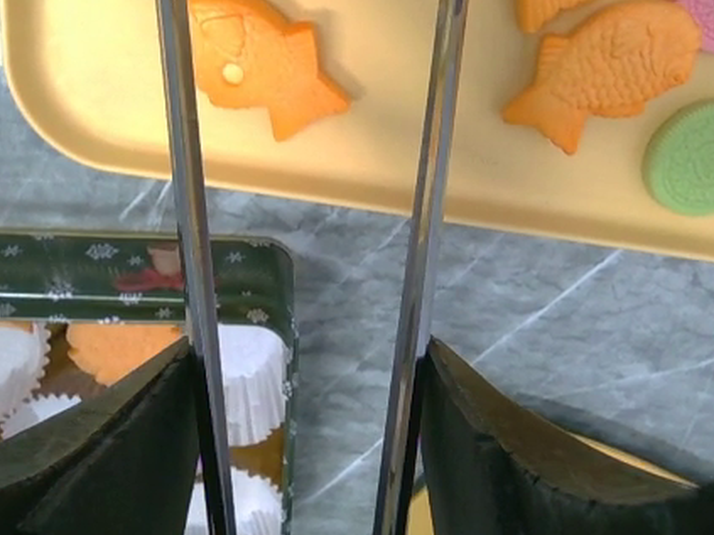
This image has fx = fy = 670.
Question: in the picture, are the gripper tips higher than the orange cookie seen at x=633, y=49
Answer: No.

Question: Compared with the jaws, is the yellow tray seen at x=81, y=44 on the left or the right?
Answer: Left, I think.

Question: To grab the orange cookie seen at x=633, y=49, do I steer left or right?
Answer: Pretty sure it's right.

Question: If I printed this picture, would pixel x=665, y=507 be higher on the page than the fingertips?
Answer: No.

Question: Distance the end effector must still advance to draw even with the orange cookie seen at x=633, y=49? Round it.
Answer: Around 11 centimetres to go.

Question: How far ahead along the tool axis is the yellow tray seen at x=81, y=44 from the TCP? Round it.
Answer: Around 11 centimetres to go.

